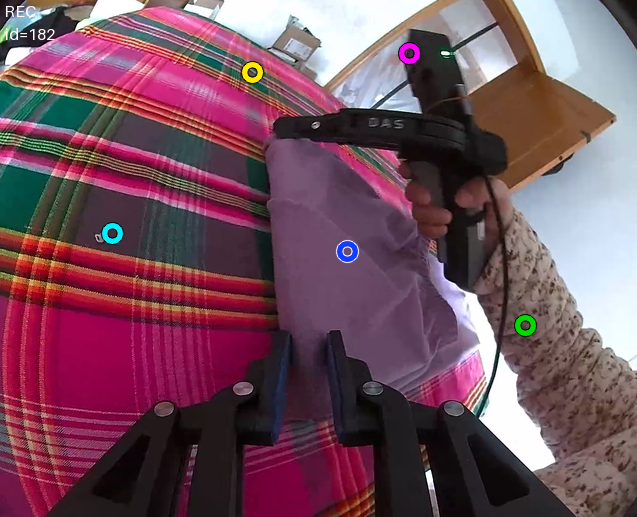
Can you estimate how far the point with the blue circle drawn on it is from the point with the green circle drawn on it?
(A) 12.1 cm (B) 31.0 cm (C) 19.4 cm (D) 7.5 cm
C
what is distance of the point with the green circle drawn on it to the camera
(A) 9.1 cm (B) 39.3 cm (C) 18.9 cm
C
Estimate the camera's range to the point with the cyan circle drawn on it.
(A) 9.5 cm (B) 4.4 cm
A
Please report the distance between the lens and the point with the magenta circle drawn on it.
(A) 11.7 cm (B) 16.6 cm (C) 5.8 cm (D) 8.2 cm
B
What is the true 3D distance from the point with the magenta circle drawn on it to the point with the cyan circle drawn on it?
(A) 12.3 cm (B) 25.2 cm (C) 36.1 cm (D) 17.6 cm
B
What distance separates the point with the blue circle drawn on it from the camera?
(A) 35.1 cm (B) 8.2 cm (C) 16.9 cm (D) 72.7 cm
C
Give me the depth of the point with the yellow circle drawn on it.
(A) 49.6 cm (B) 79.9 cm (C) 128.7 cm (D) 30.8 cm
D
